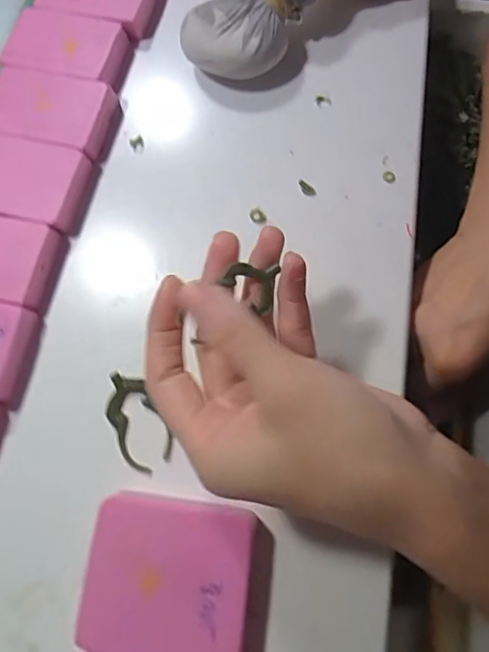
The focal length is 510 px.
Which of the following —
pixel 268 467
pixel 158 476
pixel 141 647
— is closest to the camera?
pixel 268 467

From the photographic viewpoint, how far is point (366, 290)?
0.267 metres

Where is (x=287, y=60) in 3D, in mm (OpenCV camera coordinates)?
(27, -165, 282)

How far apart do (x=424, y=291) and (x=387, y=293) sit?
0.087ft

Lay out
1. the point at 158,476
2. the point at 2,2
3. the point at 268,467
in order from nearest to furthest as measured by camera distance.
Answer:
1. the point at 268,467
2. the point at 158,476
3. the point at 2,2

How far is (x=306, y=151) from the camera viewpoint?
10.99 inches

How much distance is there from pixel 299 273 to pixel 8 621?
201 mm

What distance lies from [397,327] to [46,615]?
202 mm

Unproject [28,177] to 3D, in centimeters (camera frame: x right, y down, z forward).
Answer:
(-12.0, -8.6, 27.5)

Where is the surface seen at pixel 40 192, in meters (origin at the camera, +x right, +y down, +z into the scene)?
(-0.112, -0.077, 0.274)

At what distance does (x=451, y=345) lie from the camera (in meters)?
0.261

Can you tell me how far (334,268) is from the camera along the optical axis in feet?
0.884

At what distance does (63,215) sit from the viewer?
27.5cm

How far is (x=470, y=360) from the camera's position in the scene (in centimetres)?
25.9

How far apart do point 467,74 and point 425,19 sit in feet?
0.310

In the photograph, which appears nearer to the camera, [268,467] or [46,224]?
[268,467]

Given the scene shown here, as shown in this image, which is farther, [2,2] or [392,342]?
[2,2]

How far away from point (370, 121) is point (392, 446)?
189 millimetres

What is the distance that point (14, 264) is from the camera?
0.270 m

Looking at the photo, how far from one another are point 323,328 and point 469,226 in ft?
0.334

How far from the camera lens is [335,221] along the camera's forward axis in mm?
274

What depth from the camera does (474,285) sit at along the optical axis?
25.9 centimetres
